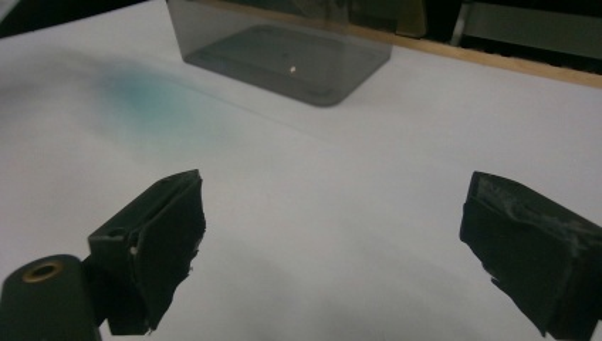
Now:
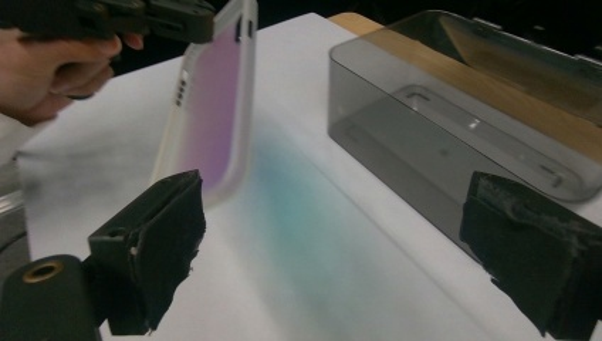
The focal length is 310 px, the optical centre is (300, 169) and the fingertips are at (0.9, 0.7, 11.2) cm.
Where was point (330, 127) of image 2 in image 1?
[184, 57]
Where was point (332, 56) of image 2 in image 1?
out of view
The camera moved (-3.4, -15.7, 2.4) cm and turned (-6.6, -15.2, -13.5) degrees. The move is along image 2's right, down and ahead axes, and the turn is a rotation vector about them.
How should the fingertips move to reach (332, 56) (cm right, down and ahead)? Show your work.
Same point in image 1: out of view, so can't triangulate
Estimated depth ≈ 30.2 cm
Right of the camera = (x − centre x) × depth / focal length = (332 − 300) × 30.2 / 310 = 3.1 cm
Down from the camera = (y − centre y) × depth / focal length = (56 − 169) × 30.2 / 310 = -11.0 cm
Offset = (right, down, depth) − fingertips = (3.1, -11.0, 30.2) − (0.9, 0.7, 11.2) = (2.2, -11.7, 19.0) cm
Is that point where the fingertips would close? no
